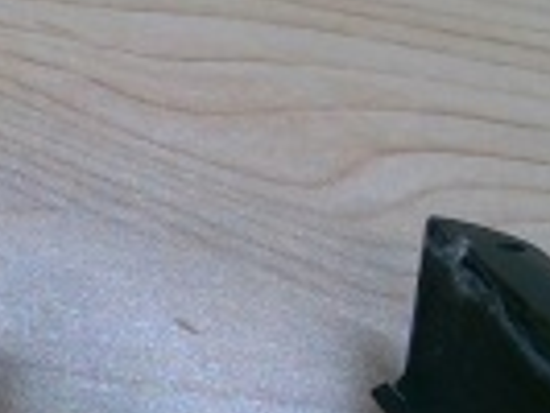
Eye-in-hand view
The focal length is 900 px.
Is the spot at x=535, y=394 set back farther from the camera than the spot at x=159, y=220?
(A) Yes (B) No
B
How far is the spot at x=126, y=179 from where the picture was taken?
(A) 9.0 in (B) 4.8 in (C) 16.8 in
B
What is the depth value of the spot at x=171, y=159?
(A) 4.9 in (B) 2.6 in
A
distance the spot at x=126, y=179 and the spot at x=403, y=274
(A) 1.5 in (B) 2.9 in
A
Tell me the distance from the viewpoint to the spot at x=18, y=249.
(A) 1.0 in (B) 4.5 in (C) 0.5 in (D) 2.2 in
B
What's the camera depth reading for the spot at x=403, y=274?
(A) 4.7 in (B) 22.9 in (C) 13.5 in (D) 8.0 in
A
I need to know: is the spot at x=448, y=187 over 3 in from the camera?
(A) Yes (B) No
A
